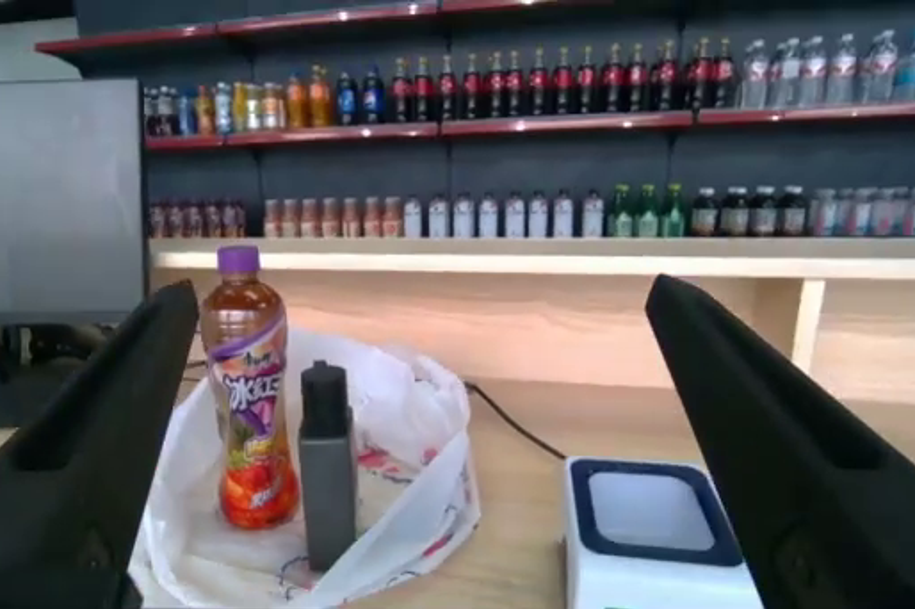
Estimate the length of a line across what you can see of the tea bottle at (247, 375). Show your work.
True span ~ 21.2 cm
Edge pixels: (238, 245), (258, 530)
Span in pixels = sqrt((258 - 238)**2 + (530 - 245)**2) = 286 px
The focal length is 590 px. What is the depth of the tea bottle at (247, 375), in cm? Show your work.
Depth = focal length * true span / span in pixels = 590 * 21.2 / 286 = 43.7 cm
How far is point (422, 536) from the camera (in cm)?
40.1
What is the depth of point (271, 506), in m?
0.443
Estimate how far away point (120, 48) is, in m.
1.841
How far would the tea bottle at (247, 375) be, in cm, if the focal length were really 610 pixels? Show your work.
Depth = focal length * true span / span in pixels = 610 * 21.2 / 286 = 45.2 cm
